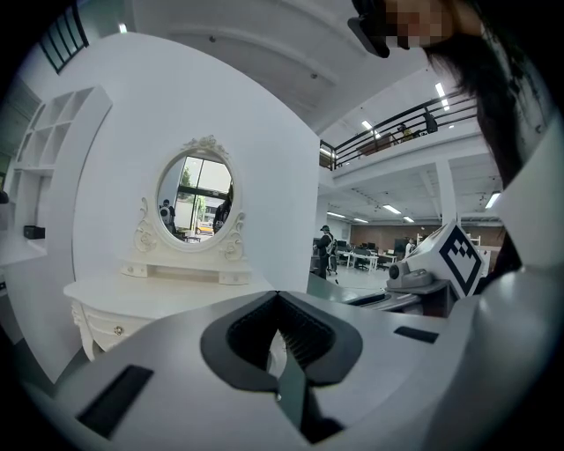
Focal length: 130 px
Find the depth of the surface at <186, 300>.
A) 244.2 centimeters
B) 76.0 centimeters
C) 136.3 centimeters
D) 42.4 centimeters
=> D)
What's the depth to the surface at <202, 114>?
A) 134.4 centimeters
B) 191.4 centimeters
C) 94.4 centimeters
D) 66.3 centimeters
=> D)
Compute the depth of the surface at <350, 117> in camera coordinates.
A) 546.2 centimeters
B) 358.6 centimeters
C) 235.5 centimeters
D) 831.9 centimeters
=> B)
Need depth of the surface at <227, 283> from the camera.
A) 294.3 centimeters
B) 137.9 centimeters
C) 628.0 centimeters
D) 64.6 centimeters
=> D)
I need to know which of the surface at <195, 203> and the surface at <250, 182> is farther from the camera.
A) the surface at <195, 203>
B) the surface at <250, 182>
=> B)
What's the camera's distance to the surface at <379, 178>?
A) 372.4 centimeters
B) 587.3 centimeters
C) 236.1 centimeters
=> C)
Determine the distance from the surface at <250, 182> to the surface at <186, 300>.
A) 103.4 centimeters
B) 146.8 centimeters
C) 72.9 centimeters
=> C)
